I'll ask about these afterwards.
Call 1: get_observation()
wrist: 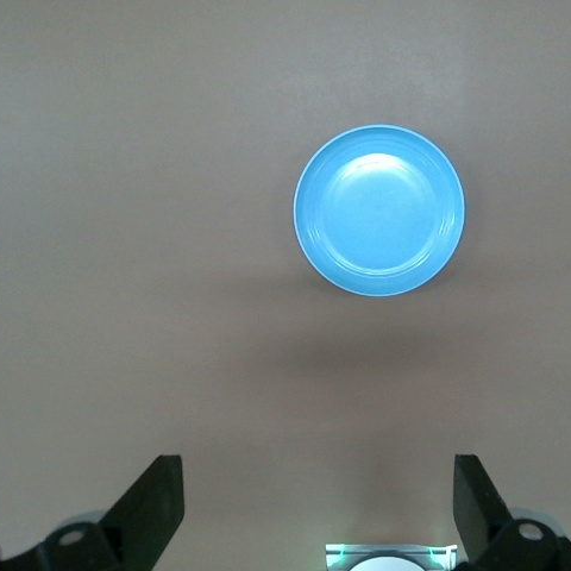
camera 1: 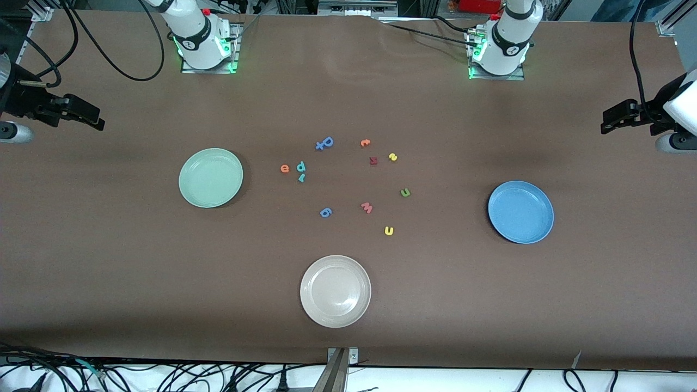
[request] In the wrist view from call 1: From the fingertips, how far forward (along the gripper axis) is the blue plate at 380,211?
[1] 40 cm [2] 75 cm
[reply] [1] 40 cm
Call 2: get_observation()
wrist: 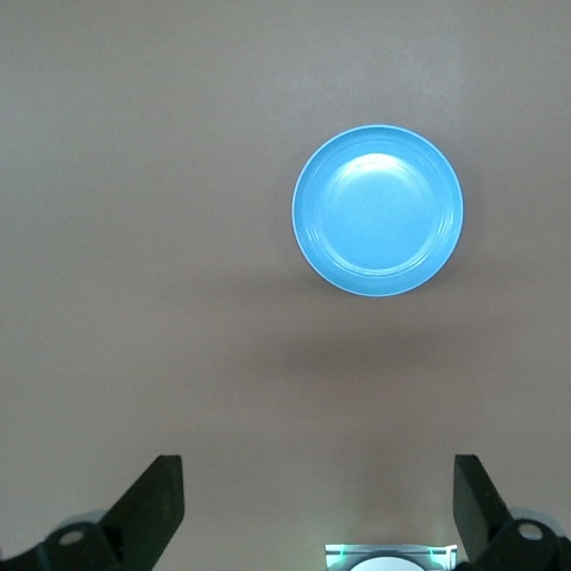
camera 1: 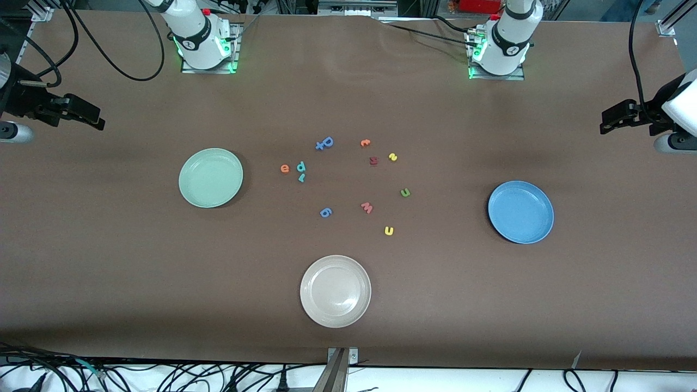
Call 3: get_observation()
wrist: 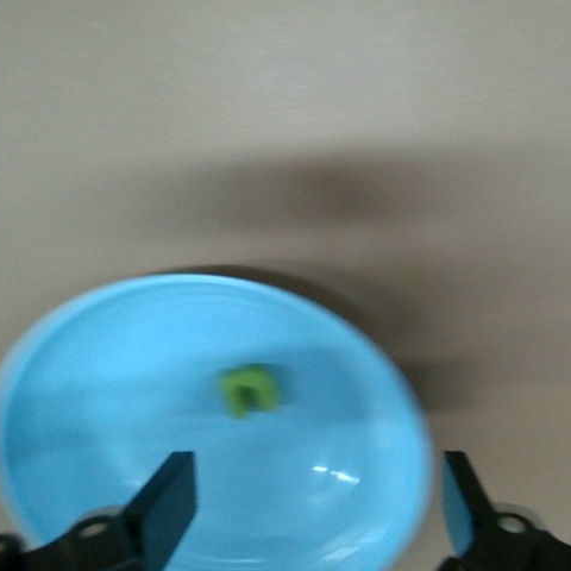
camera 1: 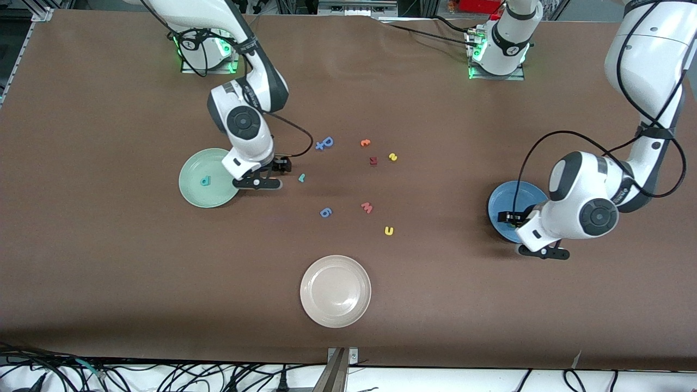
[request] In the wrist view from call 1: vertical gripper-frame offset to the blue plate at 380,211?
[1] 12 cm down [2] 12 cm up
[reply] [2] 12 cm up
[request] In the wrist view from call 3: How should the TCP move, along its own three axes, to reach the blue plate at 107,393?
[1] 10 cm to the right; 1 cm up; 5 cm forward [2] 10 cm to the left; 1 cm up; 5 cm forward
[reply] [2] 10 cm to the left; 1 cm up; 5 cm forward
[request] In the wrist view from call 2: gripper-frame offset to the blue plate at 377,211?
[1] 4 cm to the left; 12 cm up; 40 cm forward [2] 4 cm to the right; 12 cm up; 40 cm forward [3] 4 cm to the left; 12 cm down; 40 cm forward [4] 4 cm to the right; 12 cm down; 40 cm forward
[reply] [2] 4 cm to the right; 12 cm up; 40 cm forward
